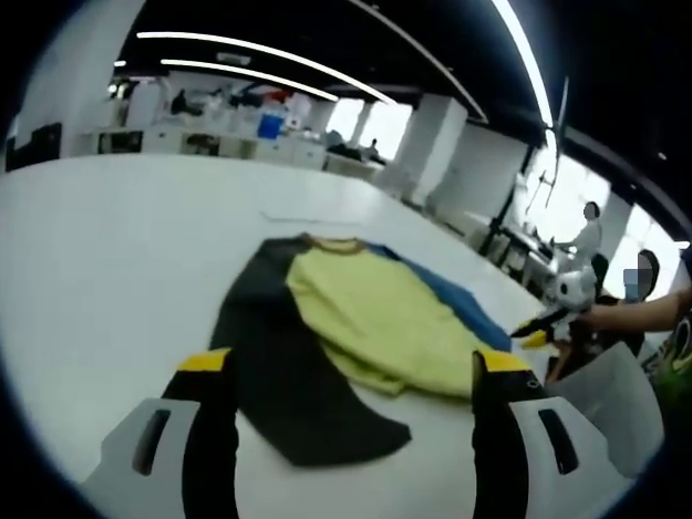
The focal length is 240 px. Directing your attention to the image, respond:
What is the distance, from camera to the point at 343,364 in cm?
22.1

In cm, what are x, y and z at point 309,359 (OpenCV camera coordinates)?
(-3.6, 9.7, 21.3)

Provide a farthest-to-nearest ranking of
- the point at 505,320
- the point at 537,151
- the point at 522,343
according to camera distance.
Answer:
1. the point at 537,151
2. the point at 505,320
3. the point at 522,343

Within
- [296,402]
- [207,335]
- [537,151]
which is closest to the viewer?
[296,402]

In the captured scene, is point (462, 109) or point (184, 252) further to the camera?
point (462, 109)

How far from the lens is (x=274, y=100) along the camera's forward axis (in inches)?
202.74

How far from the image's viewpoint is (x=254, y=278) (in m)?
0.297

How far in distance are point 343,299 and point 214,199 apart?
39.1 centimetres

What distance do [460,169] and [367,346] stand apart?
508.4 centimetres

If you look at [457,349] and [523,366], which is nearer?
[523,366]

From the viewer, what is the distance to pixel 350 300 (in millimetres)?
318

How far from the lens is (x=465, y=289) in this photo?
442mm

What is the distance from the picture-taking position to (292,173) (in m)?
0.924

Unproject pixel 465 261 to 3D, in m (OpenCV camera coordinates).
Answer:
(0.365, 0.008, 0.652)

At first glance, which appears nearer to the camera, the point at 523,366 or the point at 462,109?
the point at 523,366

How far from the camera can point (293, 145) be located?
87.29 inches

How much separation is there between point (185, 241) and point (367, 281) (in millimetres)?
307

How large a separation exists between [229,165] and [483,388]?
94.6 cm

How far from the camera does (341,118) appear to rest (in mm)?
5762

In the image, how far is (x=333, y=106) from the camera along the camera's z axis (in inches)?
228.15

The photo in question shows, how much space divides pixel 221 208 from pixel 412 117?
17.000ft

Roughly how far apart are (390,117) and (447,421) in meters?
6.093

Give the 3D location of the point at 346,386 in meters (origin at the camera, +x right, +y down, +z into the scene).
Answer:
(-0.001, 0.120, 0.199)
